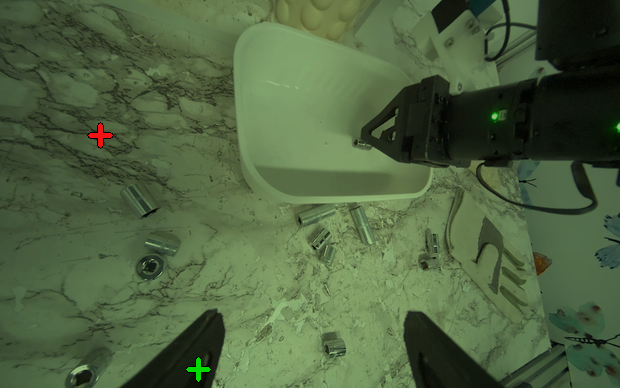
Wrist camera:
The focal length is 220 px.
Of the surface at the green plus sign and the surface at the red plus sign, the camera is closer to the surface at the green plus sign.
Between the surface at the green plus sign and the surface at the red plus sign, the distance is 207 mm.
